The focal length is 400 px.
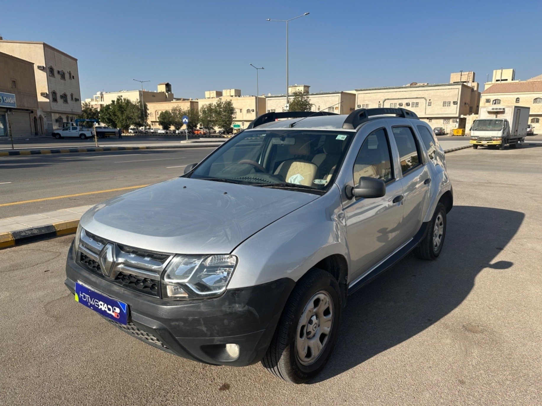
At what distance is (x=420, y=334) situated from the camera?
3261 mm

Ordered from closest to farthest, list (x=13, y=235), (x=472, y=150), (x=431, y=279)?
(x=431, y=279), (x=13, y=235), (x=472, y=150)

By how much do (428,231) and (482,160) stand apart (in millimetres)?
17990

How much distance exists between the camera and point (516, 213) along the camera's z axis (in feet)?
25.5

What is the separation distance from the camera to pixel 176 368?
2.78 m

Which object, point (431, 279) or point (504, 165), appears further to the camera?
point (504, 165)

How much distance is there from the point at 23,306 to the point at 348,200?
9.93 feet

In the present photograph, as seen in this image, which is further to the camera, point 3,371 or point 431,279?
point 431,279

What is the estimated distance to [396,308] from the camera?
12.2ft

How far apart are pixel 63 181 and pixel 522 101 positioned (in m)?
87.3

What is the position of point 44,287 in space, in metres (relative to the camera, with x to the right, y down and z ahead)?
(-2.27, 0.84, 4.00)

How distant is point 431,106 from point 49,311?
85868 mm

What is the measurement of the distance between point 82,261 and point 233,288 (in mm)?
1249

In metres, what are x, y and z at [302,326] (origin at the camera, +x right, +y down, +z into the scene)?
(0.19, 0.77, 2.49)

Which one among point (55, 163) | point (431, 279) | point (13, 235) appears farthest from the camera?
point (55, 163)

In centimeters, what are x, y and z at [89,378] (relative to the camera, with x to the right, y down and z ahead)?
(-120, 117, 265)

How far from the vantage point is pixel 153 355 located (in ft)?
9.59

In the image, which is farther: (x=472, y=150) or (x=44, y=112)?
(x=44, y=112)

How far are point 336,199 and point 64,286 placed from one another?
2.91 meters

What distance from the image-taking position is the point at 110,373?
270 cm

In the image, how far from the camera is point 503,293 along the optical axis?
4116 millimetres

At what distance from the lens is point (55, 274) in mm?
4306

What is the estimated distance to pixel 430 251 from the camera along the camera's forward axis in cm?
483
